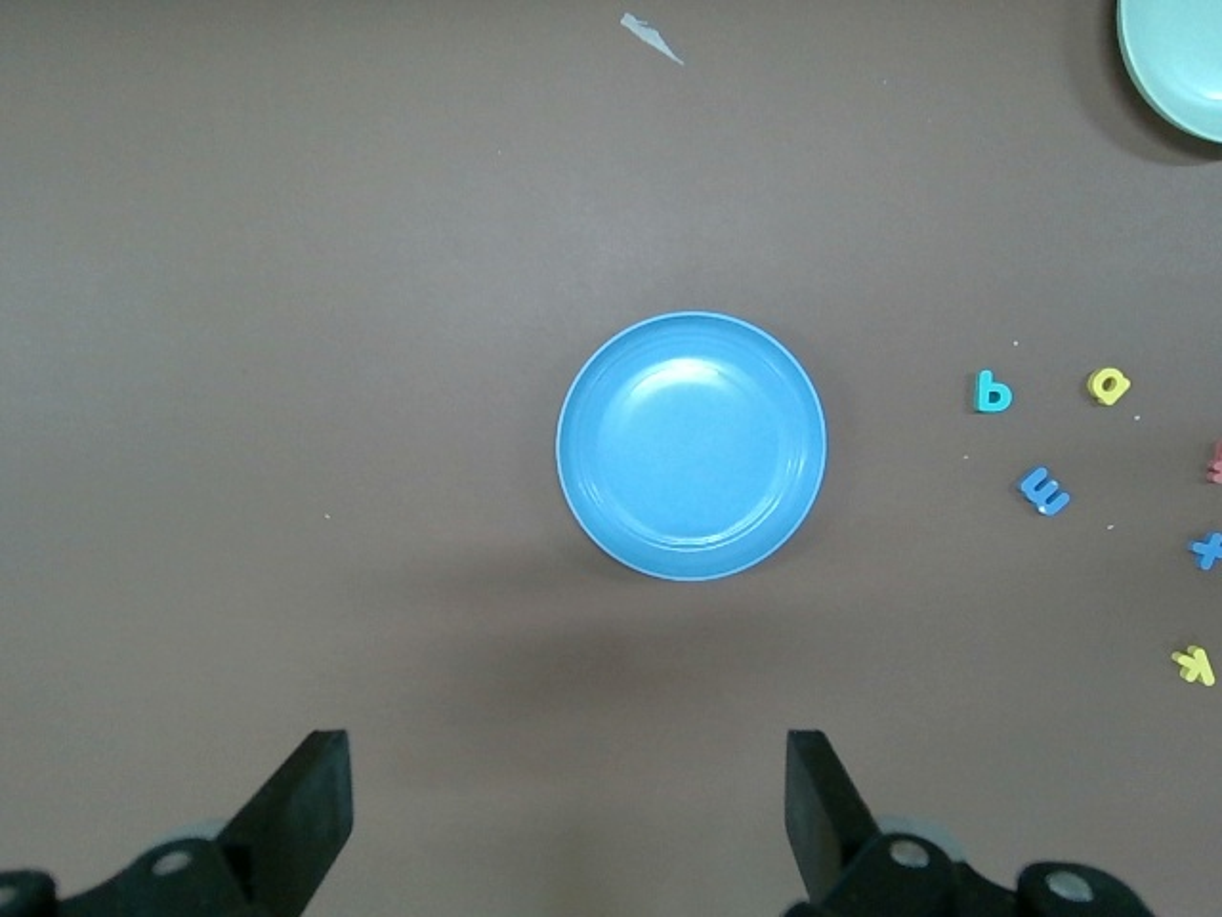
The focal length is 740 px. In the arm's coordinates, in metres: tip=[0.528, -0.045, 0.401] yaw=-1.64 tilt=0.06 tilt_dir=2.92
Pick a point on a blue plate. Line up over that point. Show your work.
Blue plate: pixel (690, 438)
Going straight down, the gripper lands at: (608, 473)
Error right in the picture ≈ 0.061 m
Error up in the picture ≈ 0.024 m
Picture right, in the arm's axes = (cos(yaw), sin(yaw)) = (cos(-1.64), sin(-1.64)) = (-0.069, -0.998)
Picture up, in the arm's axes = (-sin(yaw), cos(yaw)) = (0.998, -0.069)
Move = error right × picture right + error up × picture up = 0.061 × (-0.069, -0.998) + 0.024 × (0.998, -0.069) = (0.020, -0.063) m
New position = tip + move = (0.528, -0.045) + (0.020, -0.063) = (0.548, -0.108) m
Distance to move = √(0.020² + (-0.063)²) = 0.066 m
Lined up before the move (within 0.02 m)? 0.066 ≥ 0.02, so no
